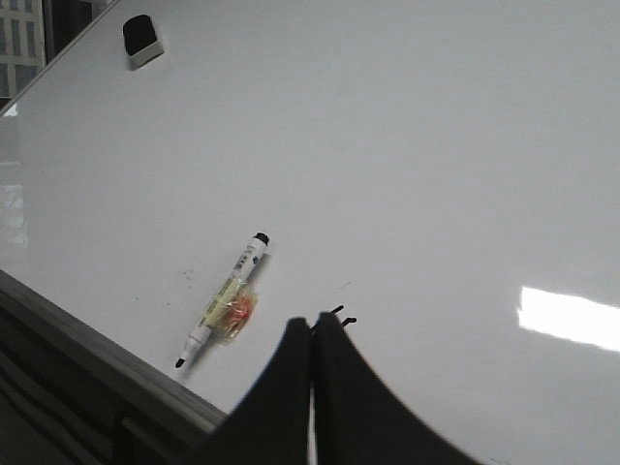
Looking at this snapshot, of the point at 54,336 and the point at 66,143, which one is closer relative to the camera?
the point at 54,336

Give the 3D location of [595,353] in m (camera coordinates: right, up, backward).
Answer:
(0.174, -0.081, -0.296)

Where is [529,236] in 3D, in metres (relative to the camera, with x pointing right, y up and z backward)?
(0.161, -0.011, -0.356)

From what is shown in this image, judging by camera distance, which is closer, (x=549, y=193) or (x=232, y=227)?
(x=549, y=193)

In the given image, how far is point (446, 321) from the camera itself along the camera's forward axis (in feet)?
1.12

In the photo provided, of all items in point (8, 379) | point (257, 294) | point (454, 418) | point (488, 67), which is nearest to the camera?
point (454, 418)

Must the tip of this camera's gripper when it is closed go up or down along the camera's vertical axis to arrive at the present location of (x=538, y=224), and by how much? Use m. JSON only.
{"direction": "up", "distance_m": 0.030}

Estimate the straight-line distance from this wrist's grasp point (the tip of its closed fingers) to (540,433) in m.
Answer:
0.23

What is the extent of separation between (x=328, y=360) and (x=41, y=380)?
683 millimetres

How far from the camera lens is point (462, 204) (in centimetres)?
39.3

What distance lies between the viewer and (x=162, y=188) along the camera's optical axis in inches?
21.95

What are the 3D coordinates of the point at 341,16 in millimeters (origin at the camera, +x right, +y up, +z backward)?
(36, 270, -627)

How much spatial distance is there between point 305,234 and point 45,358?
422 millimetres

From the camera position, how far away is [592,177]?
1.198ft

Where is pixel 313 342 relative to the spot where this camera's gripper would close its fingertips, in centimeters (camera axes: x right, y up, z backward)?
(-0.1, 0.7, 2.0)

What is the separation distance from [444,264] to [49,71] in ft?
2.81

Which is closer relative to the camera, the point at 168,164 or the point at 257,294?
the point at 257,294

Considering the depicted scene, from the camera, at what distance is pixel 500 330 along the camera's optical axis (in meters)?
0.32

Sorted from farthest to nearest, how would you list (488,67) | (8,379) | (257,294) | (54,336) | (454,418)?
(8,379) → (54,336) → (488,67) → (257,294) → (454,418)

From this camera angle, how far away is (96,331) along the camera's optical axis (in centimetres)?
46.2

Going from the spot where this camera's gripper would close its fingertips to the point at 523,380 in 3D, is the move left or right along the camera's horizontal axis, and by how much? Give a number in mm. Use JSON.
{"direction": "right", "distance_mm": 131}

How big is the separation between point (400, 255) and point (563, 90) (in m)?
0.21

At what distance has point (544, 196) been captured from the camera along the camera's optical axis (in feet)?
1.22

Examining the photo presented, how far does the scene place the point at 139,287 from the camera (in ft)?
1.56

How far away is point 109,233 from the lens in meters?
0.54

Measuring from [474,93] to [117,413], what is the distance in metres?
0.51

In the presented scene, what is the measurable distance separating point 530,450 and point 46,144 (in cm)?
74.2
